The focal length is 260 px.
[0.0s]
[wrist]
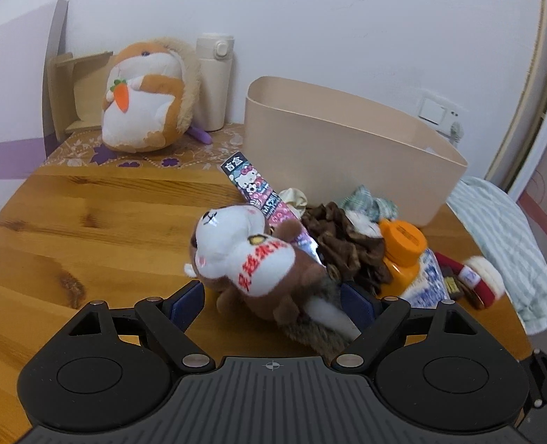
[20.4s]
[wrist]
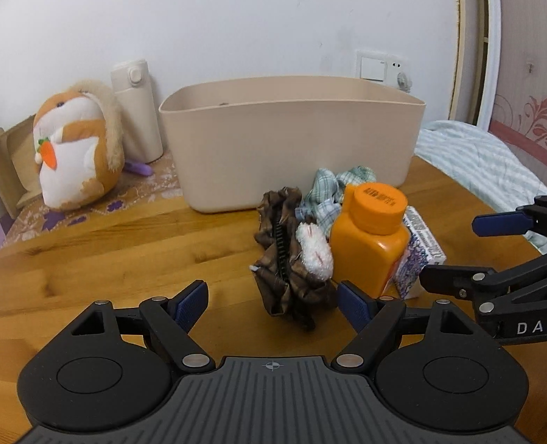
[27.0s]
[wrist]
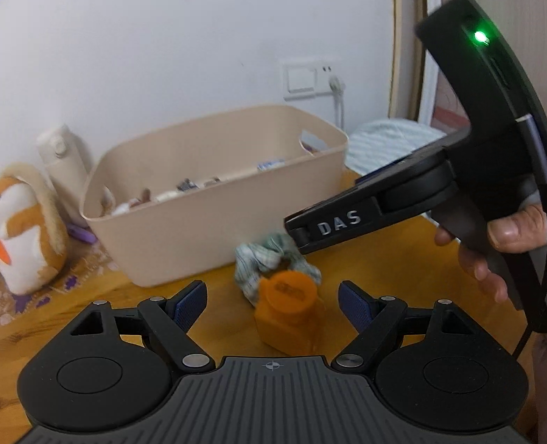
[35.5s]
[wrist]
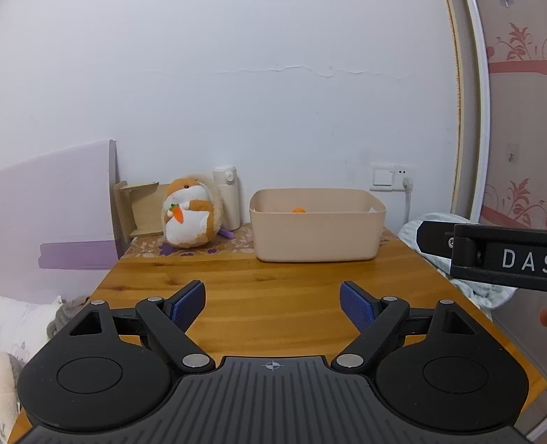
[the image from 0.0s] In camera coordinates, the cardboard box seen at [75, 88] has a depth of 14.1 in.
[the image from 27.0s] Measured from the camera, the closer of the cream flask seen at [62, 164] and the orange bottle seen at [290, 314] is the orange bottle.
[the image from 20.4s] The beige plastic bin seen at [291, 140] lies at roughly 8.8 in from the camera.
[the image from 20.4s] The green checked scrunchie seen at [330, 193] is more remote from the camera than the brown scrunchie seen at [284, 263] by 2.5 in.
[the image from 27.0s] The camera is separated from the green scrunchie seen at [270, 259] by 9.4 in.
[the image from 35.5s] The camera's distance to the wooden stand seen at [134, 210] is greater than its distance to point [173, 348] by 25.3 in.
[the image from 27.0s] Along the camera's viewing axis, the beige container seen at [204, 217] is 8.9 in out.
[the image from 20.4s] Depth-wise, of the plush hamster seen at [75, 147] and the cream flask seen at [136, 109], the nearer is the plush hamster.
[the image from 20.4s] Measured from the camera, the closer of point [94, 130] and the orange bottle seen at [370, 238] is the orange bottle seen at [370, 238].
